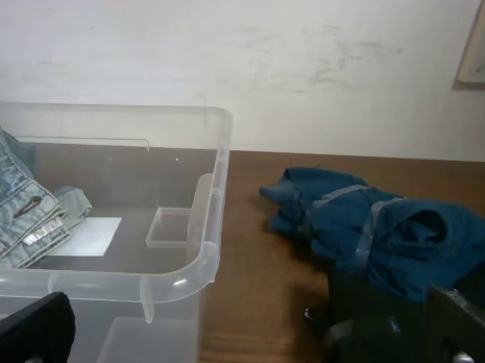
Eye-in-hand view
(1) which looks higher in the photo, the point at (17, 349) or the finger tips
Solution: The finger tips are higher in the photo.
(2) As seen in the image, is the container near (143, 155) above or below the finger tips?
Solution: In the image, the container near (143, 155) is above the finger tips.
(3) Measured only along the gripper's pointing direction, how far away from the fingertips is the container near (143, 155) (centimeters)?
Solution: That'd be 31.2 cm.
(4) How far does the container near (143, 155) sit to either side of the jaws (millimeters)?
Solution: 111 mm to the left, approximately.
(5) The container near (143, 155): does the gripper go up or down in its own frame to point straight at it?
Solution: Shift down.
